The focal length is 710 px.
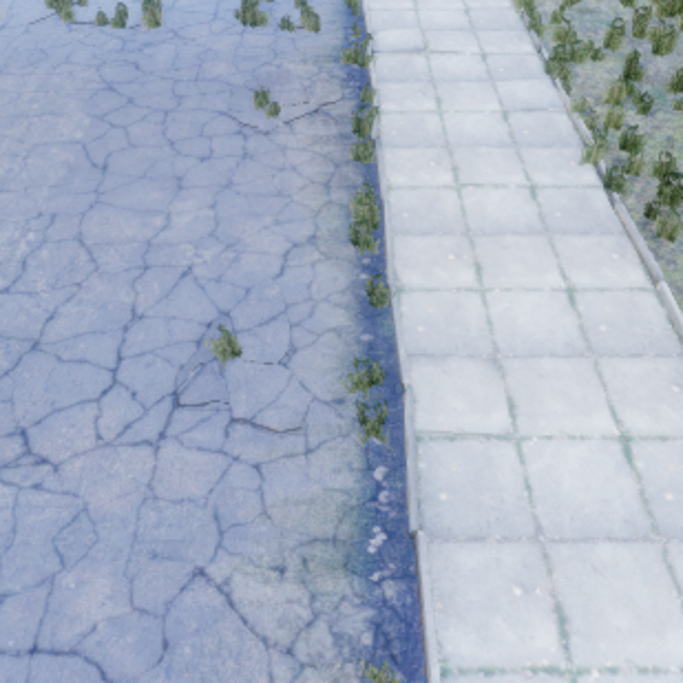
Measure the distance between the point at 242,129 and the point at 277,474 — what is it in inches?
235

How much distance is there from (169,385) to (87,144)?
4902mm

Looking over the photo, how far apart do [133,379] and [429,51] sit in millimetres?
8292

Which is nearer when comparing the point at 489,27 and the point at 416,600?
the point at 416,600

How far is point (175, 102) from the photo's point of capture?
11033 mm

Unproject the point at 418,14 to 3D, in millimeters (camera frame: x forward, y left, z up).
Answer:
(13345, -1528, 6530)

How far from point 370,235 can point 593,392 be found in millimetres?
3038

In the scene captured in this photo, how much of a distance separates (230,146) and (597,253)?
533 centimetres

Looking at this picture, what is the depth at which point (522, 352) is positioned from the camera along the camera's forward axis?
25.2 feet

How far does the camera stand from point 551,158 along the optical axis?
397 inches

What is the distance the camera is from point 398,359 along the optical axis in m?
7.43

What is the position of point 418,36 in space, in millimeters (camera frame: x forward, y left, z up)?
(12542, -1428, 5702)

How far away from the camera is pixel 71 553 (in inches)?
243

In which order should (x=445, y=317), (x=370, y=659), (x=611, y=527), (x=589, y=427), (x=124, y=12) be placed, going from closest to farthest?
(x=370, y=659), (x=611, y=527), (x=589, y=427), (x=445, y=317), (x=124, y=12)

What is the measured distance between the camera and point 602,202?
9400mm

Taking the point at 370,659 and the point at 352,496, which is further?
the point at 352,496

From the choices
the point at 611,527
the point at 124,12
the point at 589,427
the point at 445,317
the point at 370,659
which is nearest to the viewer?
the point at 370,659

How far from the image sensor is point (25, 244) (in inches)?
343

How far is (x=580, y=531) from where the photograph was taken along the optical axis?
6.39 metres

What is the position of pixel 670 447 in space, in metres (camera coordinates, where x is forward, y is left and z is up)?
(6.95, -3.08, -0.94)

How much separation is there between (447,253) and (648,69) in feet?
20.5

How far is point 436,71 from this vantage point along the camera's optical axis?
11779 mm
